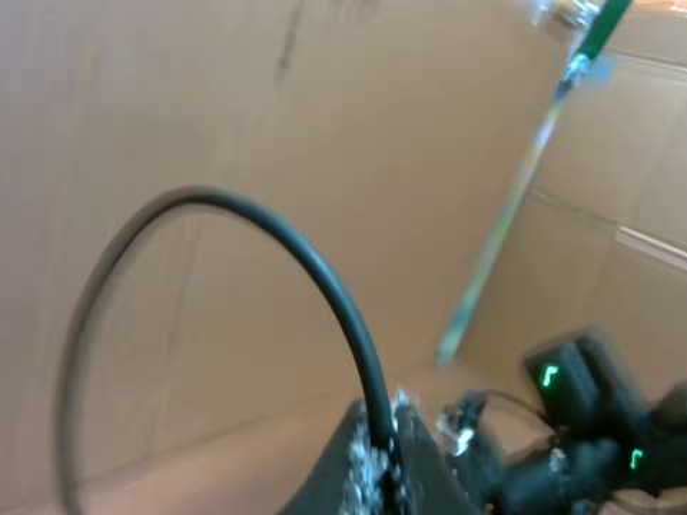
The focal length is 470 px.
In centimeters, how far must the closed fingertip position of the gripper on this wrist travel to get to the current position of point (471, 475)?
29.9

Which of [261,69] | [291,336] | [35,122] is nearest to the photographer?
[35,122]

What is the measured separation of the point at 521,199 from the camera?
1.021m

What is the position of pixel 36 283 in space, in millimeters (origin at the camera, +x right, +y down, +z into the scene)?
(-272, 24, 441)

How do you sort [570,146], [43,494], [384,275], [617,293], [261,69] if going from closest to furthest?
1. [261,69]
2. [43,494]
3. [384,275]
4. [617,293]
5. [570,146]

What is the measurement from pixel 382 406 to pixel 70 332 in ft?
1.589

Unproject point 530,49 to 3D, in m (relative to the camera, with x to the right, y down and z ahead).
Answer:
(0.322, -0.359, 0.770)

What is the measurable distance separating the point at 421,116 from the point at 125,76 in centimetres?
39.8

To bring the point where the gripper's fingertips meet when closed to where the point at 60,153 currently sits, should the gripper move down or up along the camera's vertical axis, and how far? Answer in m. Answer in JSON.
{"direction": "up", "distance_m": 0.119}

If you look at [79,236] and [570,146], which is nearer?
[79,236]

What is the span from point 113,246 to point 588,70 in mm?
922

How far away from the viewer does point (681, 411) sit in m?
0.306

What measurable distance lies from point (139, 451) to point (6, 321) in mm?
256

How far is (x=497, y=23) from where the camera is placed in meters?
0.679

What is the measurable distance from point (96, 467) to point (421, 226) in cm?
57.4

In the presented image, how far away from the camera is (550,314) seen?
97.4 centimetres

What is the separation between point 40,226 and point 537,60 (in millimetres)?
785

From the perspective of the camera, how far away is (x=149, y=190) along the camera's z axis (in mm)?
467

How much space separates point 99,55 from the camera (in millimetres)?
388

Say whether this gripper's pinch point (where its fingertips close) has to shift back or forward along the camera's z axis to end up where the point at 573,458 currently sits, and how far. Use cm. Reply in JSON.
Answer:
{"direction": "forward", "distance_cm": 24.8}

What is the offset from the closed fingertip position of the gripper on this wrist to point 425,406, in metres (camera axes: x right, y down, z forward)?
(0.157, 0.265, 0.822)

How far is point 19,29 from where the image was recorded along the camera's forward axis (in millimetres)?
351

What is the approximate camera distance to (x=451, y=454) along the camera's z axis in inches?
14.77

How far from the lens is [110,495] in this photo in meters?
0.570

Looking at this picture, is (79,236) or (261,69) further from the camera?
(261,69)

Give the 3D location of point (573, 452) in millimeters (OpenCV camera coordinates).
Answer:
(180, 153, 345)

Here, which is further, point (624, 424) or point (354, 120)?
point (354, 120)
